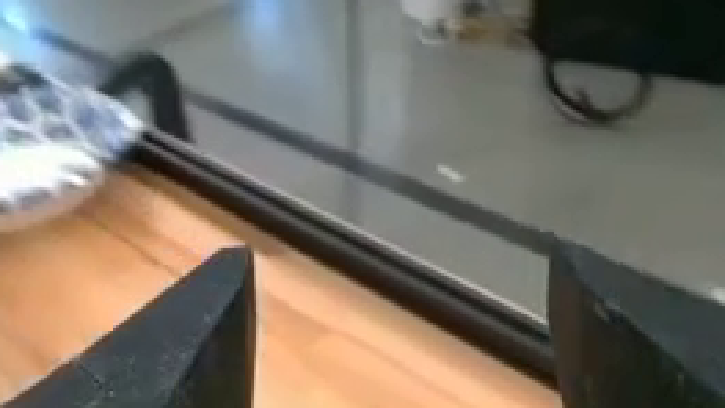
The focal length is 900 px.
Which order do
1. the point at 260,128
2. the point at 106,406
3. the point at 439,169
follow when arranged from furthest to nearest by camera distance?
the point at 260,128 → the point at 439,169 → the point at 106,406

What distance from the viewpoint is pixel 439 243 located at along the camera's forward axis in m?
2.028

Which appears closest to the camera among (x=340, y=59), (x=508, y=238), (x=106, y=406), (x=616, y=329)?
(x=106, y=406)

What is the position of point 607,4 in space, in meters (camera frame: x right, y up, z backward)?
(0.709, 0.580, -2.569)

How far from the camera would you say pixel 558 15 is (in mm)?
2671

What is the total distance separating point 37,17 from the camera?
357.5cm

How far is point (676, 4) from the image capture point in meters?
2.466

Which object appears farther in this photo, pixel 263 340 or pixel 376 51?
pixel 376 51

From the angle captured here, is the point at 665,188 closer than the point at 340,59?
Yes

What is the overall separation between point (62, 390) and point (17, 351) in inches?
18.93

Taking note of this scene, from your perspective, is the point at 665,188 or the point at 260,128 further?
the point at 260,128

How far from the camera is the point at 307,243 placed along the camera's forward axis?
56.2cm

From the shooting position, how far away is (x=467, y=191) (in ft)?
7.274

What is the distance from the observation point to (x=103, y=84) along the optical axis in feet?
2.390

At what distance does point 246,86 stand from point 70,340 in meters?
2.398

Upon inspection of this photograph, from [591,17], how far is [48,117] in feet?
7.131

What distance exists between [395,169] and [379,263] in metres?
1.816

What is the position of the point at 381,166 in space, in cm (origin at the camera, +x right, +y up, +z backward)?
(4.8, 10.0, -234.3)

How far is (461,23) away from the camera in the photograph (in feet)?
10.289

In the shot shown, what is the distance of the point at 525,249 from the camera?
6.483ft

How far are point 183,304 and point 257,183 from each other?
20.65 inches

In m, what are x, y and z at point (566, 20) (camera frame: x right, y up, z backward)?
(0.610, 0.551, -2.661)

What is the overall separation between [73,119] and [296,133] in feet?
6.071
